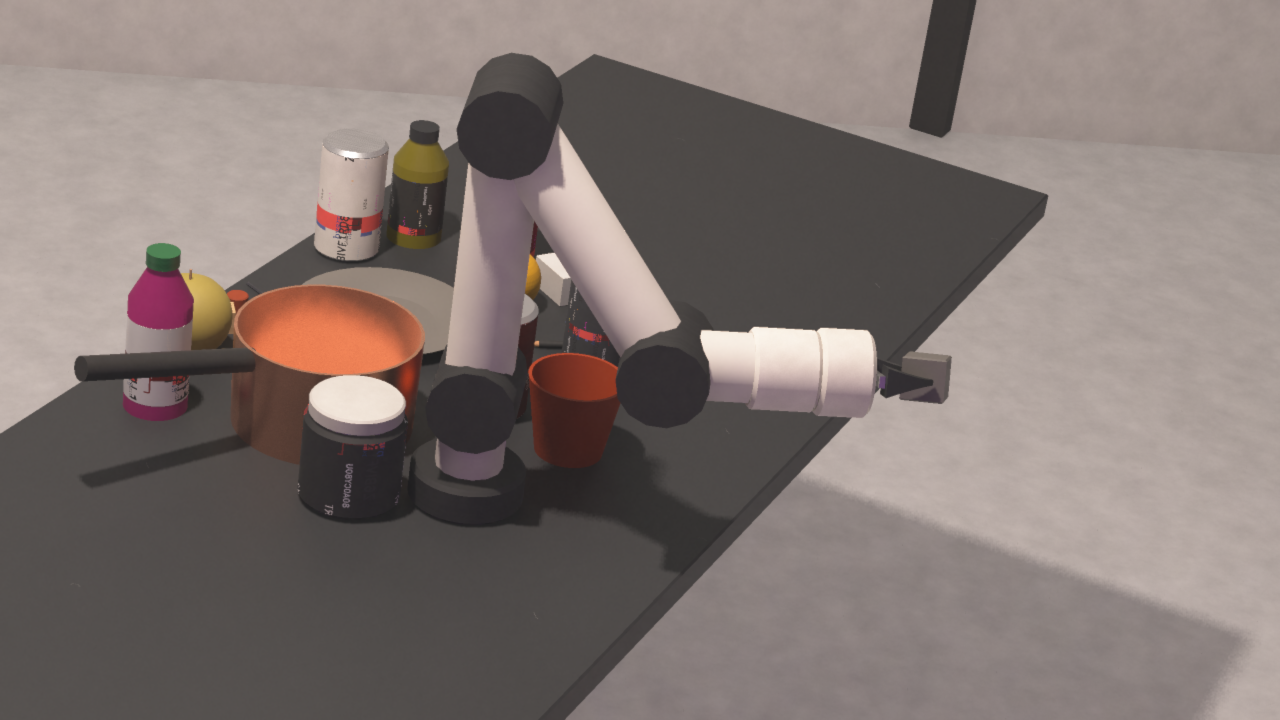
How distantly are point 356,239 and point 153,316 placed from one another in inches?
15.46

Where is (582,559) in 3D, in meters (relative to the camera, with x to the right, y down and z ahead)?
(-0.049, 0.171, 2.398)

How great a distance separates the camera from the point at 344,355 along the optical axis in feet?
8.545

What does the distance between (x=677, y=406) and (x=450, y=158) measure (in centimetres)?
84.9

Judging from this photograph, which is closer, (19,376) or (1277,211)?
(19,376)

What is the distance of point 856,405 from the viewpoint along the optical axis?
2.335 metres

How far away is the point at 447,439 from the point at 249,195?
2643 mm

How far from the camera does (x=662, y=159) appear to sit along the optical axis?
3153mm

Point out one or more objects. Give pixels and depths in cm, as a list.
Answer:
- can (351, 195): 279.0 cm
- bottle (418, 189): 284.4 cm

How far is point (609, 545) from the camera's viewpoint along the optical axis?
2424mm

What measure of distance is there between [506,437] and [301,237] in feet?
8.246

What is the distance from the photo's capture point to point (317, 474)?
2.387 m

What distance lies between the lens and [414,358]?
2479 mm

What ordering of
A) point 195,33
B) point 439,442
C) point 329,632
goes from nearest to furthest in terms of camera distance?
point 329,632, point 439,442, point 195,33

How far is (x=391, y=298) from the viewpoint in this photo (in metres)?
2.765

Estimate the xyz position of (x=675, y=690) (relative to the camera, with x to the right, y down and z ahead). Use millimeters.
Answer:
(48, 446, 3790)

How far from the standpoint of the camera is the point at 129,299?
8.105 feet

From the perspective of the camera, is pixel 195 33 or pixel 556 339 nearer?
pixel 556 339
